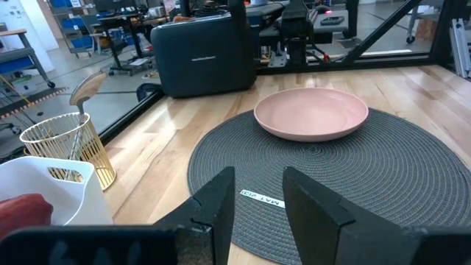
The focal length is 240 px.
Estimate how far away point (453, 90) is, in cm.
47.6
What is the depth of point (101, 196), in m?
0.260
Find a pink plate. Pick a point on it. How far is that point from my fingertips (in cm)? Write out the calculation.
Where the fingertips would meet: at (259, 176), depth ≈ 11.0 cm
Pink plate: at (303, 114), depth ≈ 45.2 cm
Ahead = object depth − fingertip depth = 45.2 − 11.0 = 34.2 cm
Right of the fingertips ≈ 11.5 cm
Down from the fingertips ≈ -5.8 cm
Straight-line distance = √(ahead² + right² + down²) = √(34.2² + 11.5² + (-5.8)²) = 36.5 cm
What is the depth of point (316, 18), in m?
1.154
